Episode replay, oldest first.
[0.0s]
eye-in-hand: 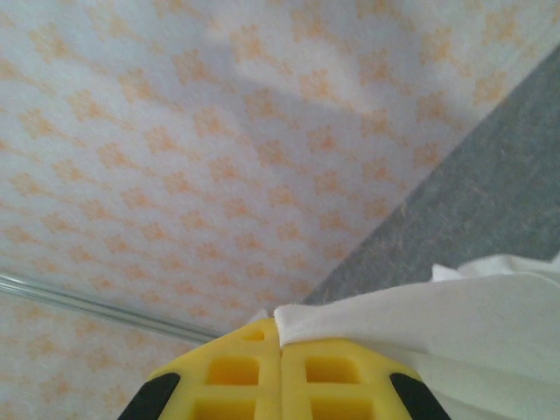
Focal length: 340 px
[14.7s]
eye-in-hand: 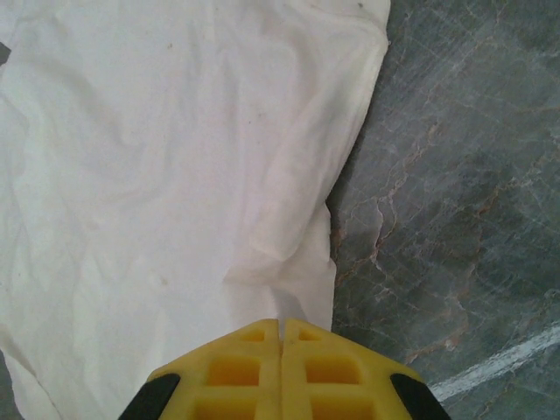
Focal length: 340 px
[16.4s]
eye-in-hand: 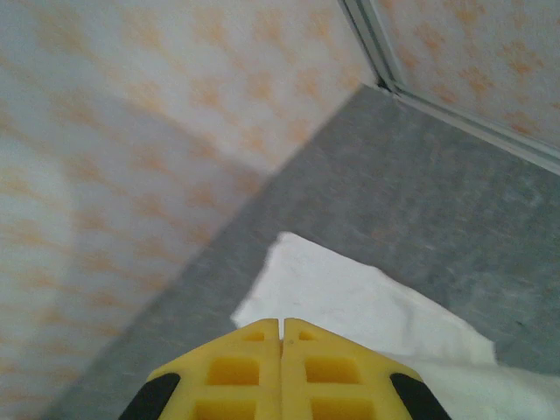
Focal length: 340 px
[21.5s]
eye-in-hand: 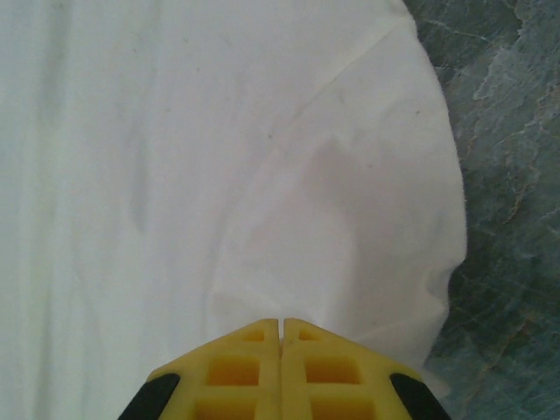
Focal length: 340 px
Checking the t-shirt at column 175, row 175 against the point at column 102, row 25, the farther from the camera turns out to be the point at column 102, row 25.
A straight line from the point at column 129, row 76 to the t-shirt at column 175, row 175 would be 8 cm long.
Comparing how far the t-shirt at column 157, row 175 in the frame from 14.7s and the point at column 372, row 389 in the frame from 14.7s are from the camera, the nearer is the point at column 372, row 389 in the frame from 14.7s.
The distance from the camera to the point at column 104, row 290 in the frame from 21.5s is 25 cm.
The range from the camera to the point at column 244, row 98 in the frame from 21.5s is 19 cm.
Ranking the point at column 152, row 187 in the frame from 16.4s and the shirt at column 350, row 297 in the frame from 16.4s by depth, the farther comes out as the point at column 152, row 187 in the frame from 16.4s.
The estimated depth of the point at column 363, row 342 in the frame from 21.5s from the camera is 15 cm.
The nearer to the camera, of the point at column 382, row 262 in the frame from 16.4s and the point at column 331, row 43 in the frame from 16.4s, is the point at column 382, row 262 in the frame from 16.4s.
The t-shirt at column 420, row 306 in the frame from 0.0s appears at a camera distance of 9 cm.
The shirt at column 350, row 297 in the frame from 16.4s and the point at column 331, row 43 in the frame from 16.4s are 43 cm apart.
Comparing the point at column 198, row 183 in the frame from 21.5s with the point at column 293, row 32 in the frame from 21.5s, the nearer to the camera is the point at column 293, row 32 in the frame from 21.5s.
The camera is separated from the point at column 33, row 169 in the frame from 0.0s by 61 cm.
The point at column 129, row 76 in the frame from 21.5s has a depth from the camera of 23 cm.
